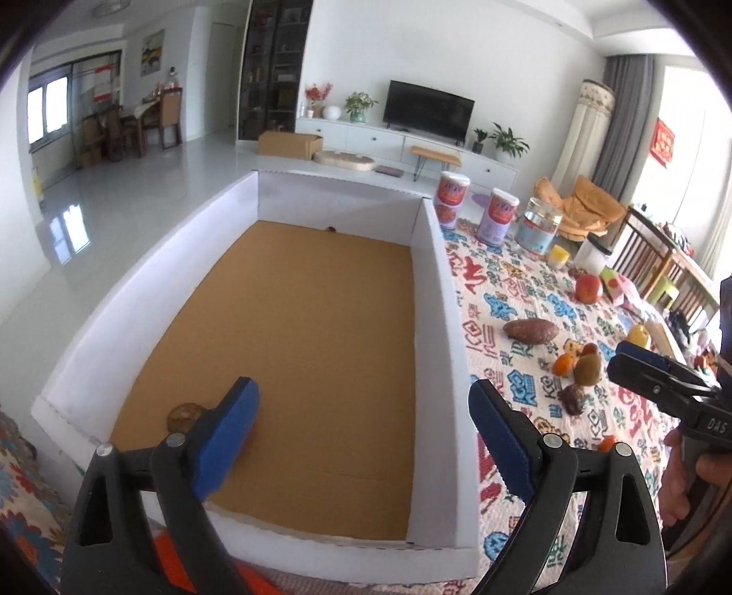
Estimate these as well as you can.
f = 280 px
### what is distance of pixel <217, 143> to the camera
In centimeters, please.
292.9 cm

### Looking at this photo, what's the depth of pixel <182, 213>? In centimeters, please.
159.0 cm

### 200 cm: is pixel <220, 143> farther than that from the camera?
yes

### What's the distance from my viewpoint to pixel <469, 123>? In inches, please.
90.3 in

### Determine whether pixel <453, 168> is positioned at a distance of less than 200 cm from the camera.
no

